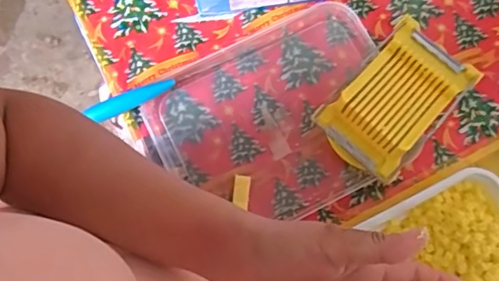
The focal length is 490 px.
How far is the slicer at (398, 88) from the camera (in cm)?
60.4
